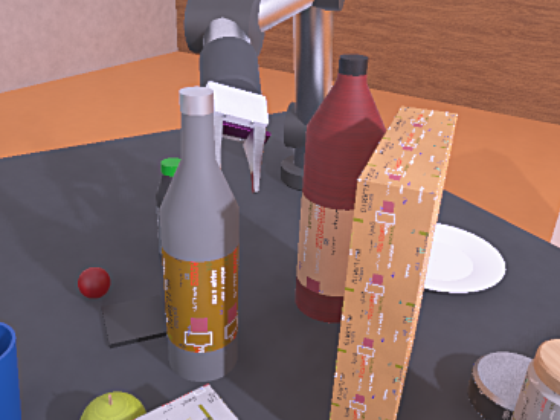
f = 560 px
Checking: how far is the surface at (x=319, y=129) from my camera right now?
Estimated at 59 cm.

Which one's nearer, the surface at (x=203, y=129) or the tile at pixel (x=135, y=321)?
The surface at (x=203, y=129) is closer to the camera.

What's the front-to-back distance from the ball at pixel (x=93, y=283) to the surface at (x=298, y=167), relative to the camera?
By about 33 cm.

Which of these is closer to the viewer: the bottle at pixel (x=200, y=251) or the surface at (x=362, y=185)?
The surface at (x=362, y=185) is closest.

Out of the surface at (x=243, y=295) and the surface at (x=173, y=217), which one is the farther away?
The farther one is the surface at (x=243, y=295).

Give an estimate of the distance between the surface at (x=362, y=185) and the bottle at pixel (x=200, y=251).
Roughly 19 cm in a straight line.

